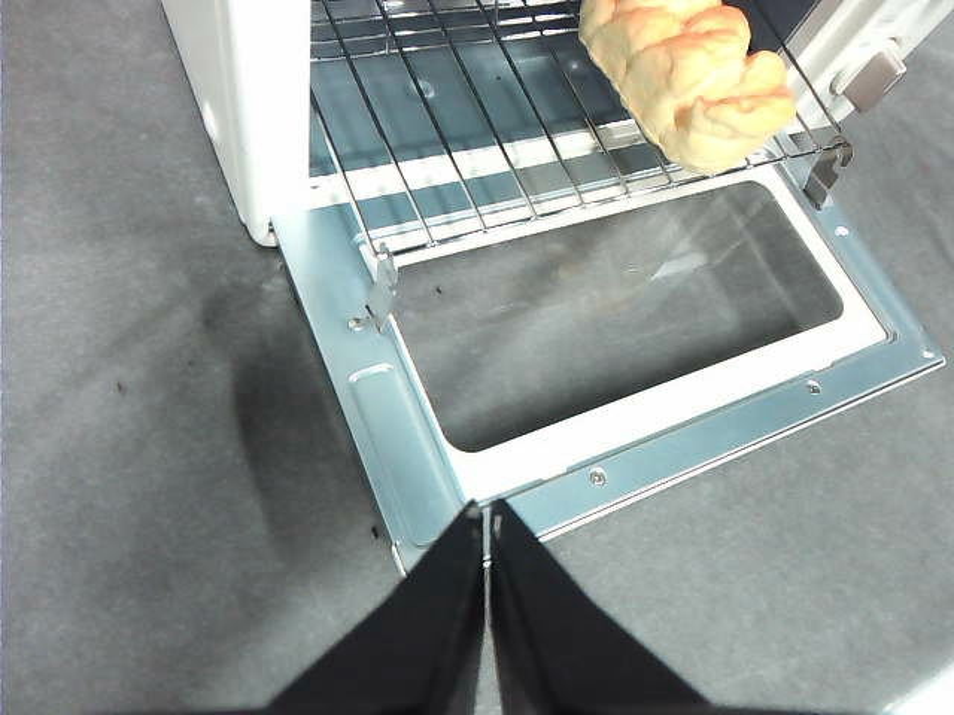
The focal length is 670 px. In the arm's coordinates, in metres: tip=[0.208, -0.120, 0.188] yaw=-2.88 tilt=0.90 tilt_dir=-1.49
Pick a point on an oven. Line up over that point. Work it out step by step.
Oven: at (561, 321)
Spot straight below the gripper: (400, 643)
Offset right in the picture ≈ 0.071 m
Offset up in the picture ≈ 0.152 m
Picture right, in the arm's axes = (cos(yaw), sin(yaw)) = (cos(-2.88), sin(-2.88)) = (-0.966, -0.259)
Picture up, in the arm's axes = (-sin(yaw), cos(yaw)) = (0.259, -0.966)
Move = offset right * picture right + offset up * picture up = 0.071 * (-0.966, -0.259) + 0.152 * (0.259, -0.966) = (-0.029, -0.165) m
New position = tip + move = (0.208, -0.120) + (-0.029, -0.165) = (0.179, -0.285) m
Distance to move = sqrt((-0.029)^2 + (-0.165)^2) = 0.168 m
Lined up to begin with (within 0.02 m)? 0.168 >= 0.02, so no
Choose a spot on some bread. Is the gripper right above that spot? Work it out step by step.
Bread: at (704, 100)
Spot straight below the gripper: (400, 643)
Offset right in the picture ≈ 0.100 m
Offset up in the picture ≈ 0.194 m
Picture right, in the arm's axes = (cos(yaw), sin(yaw)) = (cos(-2.88), sin(-2.88)) = (-0.966, -0.259)
Picture up, in the arm's axes = (-sin(yaw), cos(yaw)) = (0.259, -0.966)
Move = offset right * picture right + offset up * picture up = 0.100 * (-0.966, -0.259) + 0.194 * (0.259, -0.966) = (-0.046, -0.213) m
New position = tip + move = (0.208, -0.120) + (-0.046, -0.213) = (0.162, -0.333) m
Distance to move = sqrt((-0.046)^2 + (-0.213)^2) = 0.218 m
Lined up (within 0.02 m)? 0.218 >= 0.02, so no
